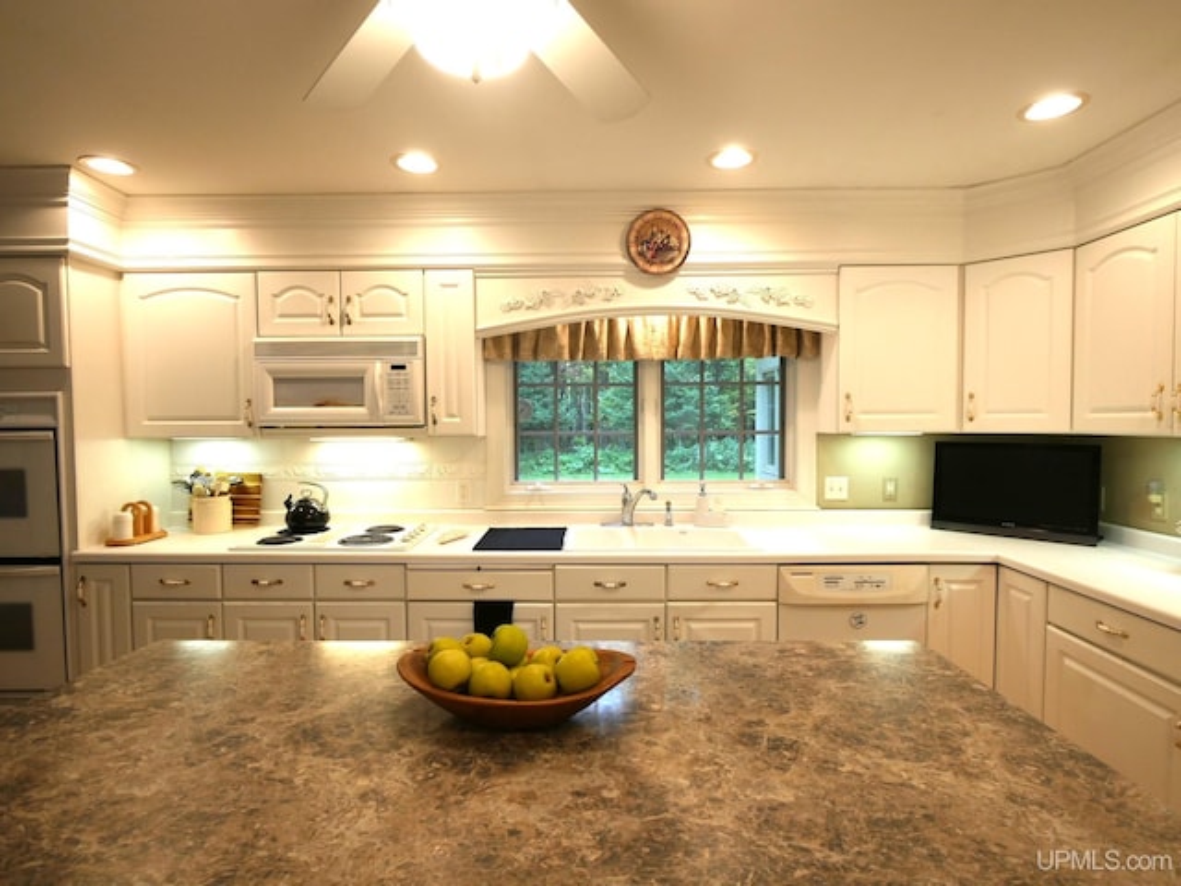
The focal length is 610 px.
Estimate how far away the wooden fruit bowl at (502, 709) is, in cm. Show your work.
Endpoints: (396, 669), (635, 670)
True size: about 36.1 cm
Apparent size = sqrt((635 - 396)^2 + (670 - 669)^2) = 239 px
Distance from the camera = focal length * true size / apparent size = 610 * 36.1 / 239 = 92.1 cm
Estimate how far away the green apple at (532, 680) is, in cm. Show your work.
Endpoints: (512, 683), (556, 683)
True size: about 6.7 cm
Apparent size = 556 - 512 = 44 px
Distance from the camera = focal length * true size / apparent size = 610 * 6.7 / 44 = 92.9 cm
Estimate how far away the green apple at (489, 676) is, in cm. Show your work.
Endpoints: (468, 678), (512, 678)
True size: about 6.6 cm
Apparent size = 512 - 468 = 44 px
Distance from the camera = focal length * true size / apparent size = 610 * 6.6 / 44 = 91.5 cm
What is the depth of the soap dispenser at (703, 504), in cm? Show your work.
Endpoints: (705, 482), (700, 526)
True size: about 21.1 cm
Apparent size = sqrt((705 - 700)^2 + (526 - 482)^2) = 44 px
Distance from the camera = focal length * true size / apparent size = 610 * 21.1 / 44 = 292.5 cm
